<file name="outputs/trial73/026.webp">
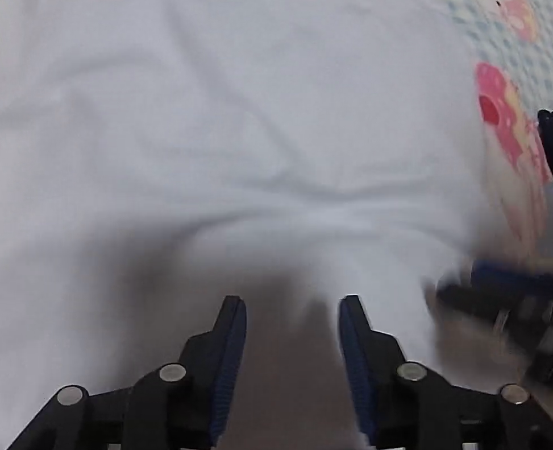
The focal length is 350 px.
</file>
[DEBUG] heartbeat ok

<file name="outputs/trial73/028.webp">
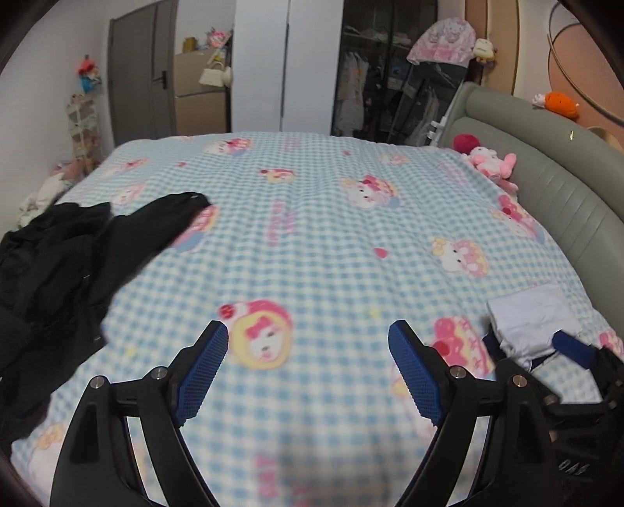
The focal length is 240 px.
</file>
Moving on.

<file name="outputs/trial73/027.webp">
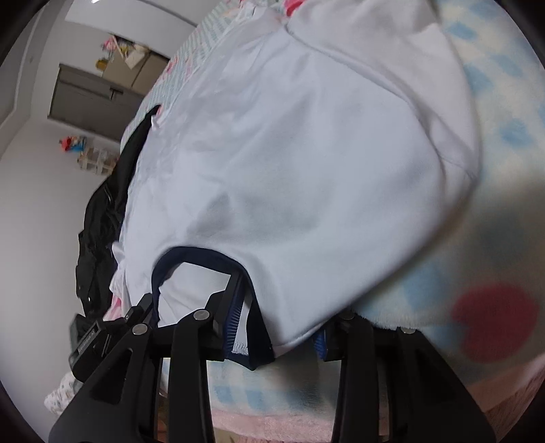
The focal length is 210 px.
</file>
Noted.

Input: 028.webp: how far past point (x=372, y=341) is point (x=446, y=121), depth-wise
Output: 27.5 inches
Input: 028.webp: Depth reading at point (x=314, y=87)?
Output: 56.1 inches
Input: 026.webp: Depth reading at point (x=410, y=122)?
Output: 8.2 inches
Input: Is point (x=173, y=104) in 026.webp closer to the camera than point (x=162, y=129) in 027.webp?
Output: Yes
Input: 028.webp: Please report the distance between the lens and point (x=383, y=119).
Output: 64.4 inches
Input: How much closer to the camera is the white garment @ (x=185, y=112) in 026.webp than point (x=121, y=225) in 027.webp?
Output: 10.9 inches
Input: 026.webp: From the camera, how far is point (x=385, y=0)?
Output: 9.1 inches
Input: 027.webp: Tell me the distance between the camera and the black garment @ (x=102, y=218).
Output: 18.1 inches
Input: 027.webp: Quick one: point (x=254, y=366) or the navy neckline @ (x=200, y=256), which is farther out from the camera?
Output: The navy neckline @ (x=200, y=256)
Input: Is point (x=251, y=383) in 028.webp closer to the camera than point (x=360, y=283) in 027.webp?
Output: No
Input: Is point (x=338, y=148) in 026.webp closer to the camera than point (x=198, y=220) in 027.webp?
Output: No
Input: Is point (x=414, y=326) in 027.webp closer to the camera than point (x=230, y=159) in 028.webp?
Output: Yes
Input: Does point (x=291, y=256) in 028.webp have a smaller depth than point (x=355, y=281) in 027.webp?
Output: No
